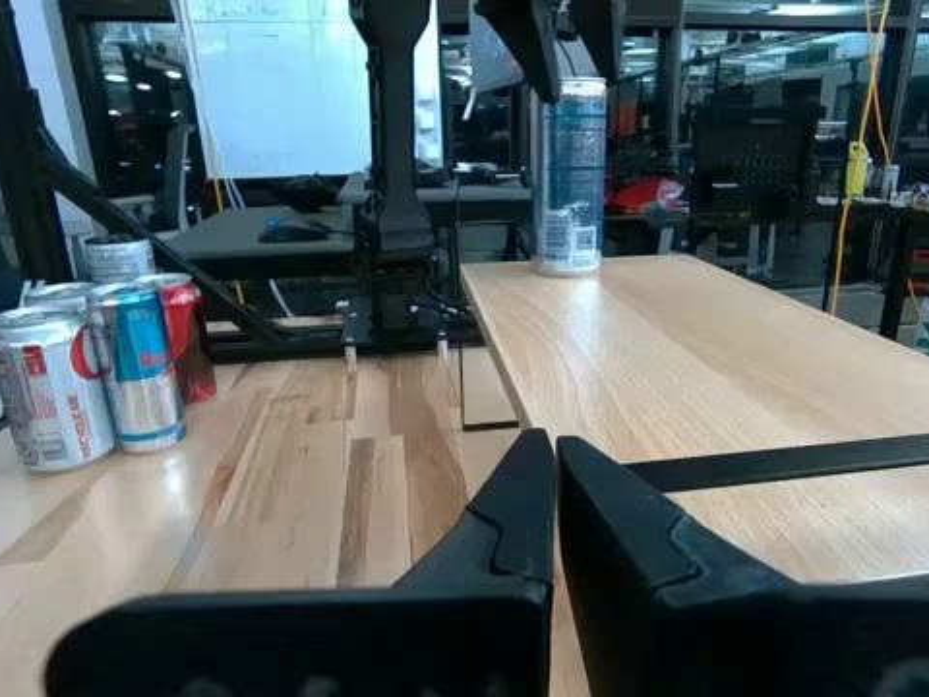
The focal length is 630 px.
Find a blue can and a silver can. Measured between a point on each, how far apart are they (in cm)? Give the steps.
Blue can: at (122, 303), depth ≈ 49.3 cm
Silver can: at (41, 351), depth ≈ 45.4 cm
Offset across the image ≈ 5.3 cm
Depth offset = 49.3 - 45.4 = 3.9 cm
Distance = √(offset across the image² + depth offset²) = √(5.3² + 3.9²) = 6.6 cm
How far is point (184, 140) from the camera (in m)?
2.770
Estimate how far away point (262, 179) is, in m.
3.047
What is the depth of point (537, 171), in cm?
45.6
